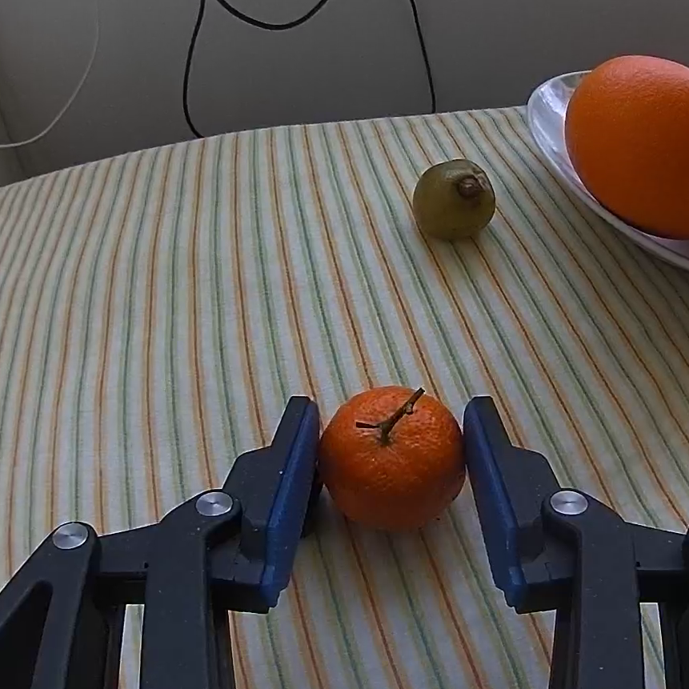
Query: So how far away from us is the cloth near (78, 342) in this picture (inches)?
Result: 6.2
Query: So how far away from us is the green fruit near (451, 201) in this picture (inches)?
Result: 7.1
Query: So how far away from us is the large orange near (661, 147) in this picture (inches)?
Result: 5.2
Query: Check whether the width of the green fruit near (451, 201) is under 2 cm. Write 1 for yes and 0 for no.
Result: 0
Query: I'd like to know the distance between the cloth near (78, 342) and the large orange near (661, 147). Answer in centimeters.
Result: 21.4
